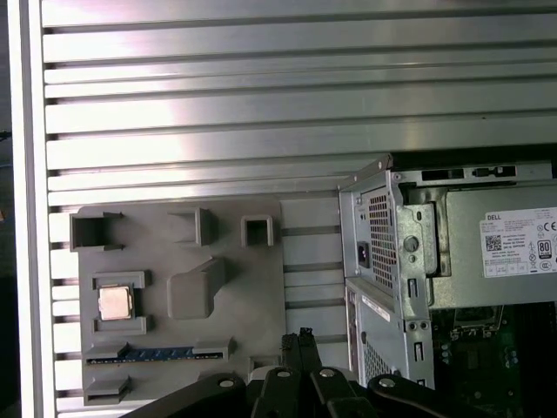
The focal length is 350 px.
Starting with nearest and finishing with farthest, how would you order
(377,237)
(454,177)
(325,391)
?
(325,391) → (454,177) → (377,237)

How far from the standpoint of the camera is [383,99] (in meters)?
0.386

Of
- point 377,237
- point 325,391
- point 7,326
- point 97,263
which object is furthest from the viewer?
point 7,326

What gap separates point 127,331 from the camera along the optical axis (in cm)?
35.2

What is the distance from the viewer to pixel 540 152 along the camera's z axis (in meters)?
0.213

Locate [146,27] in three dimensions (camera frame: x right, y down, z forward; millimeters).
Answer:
(-149, -209, 383)

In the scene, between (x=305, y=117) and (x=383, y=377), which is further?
(x=305, y=117)

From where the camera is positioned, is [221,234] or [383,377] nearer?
[383,377]

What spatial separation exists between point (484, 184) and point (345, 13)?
275 millimetres

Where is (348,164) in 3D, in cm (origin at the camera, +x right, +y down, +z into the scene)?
(7.7, -5.5, 38.2)

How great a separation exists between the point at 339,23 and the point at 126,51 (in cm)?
24.2

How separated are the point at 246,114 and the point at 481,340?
350mm

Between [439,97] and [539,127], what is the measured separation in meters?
0.119

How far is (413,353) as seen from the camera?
0.671ft

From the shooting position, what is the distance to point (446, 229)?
210mm

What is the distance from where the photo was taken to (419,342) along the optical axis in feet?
0.672

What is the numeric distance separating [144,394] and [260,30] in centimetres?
41.6

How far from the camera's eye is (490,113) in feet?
1.273

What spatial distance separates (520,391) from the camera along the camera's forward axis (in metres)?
0.361

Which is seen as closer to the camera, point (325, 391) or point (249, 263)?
point (325, 391)

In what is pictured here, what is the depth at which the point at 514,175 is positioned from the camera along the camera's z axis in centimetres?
21.5

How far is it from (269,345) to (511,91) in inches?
15.54

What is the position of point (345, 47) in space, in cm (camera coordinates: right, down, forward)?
(7.5, -18.7, 38.6)
